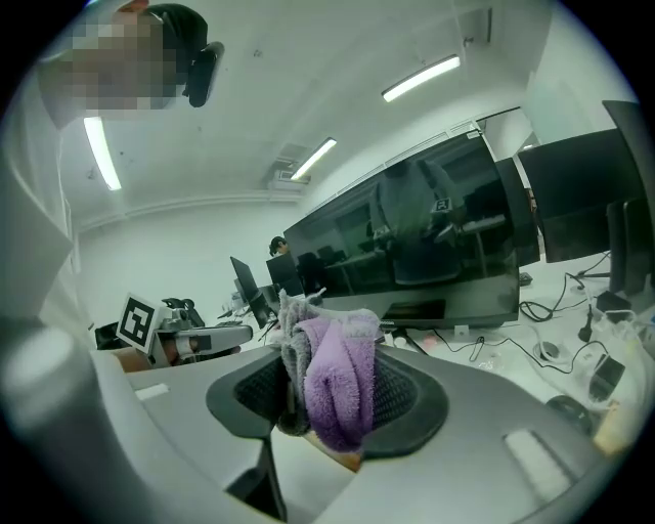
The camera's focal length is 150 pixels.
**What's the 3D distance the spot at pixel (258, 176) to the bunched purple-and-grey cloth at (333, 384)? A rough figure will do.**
4.1 m

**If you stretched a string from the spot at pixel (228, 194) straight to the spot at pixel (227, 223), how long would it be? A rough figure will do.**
0.6 m

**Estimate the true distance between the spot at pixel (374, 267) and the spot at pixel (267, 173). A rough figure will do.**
3.9 m

